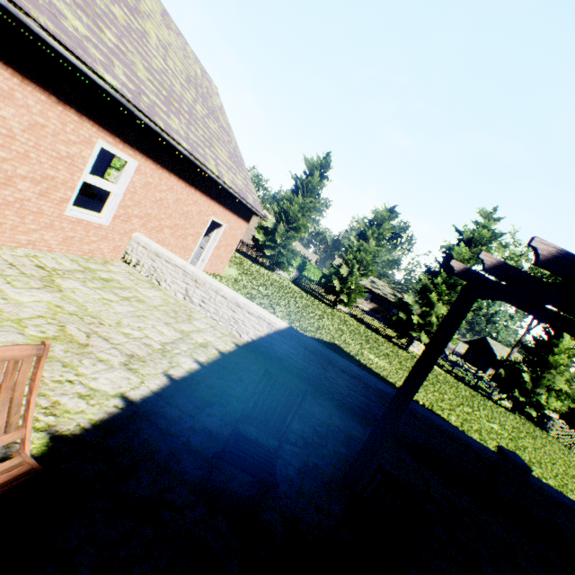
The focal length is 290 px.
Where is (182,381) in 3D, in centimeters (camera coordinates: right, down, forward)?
(-147, 132, 404)

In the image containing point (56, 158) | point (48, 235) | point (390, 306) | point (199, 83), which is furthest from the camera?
point (390, 306)

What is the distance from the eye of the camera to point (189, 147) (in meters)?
7.35

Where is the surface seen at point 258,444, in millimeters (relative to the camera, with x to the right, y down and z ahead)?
(-285, 1533, 2811)

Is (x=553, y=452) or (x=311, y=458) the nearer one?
(x=311, y=458)

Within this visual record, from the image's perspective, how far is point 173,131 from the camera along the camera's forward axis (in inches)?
266

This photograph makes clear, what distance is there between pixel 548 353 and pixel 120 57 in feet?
103

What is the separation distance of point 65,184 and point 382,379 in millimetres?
10493

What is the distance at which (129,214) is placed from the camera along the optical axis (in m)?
7.00

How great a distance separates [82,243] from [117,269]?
86 centimetres

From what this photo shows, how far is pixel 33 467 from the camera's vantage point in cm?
163

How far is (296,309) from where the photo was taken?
1484 cm

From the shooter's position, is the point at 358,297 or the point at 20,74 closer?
the point at 20,74

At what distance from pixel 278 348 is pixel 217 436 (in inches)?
130

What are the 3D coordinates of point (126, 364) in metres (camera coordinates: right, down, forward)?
(-2.10, 1.00, 3.75)

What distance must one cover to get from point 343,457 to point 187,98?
33.7ft

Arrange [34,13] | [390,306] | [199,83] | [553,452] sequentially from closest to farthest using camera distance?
[34,13] < [199,83] < [553,452] < [390,306]

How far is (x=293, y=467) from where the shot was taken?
141 inches

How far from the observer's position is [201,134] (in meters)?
8.86

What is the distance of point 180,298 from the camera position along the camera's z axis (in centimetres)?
715

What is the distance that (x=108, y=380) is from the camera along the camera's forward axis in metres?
3.31

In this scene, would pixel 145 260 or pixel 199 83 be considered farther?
pixel 199 83

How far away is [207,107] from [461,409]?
55.1 ft
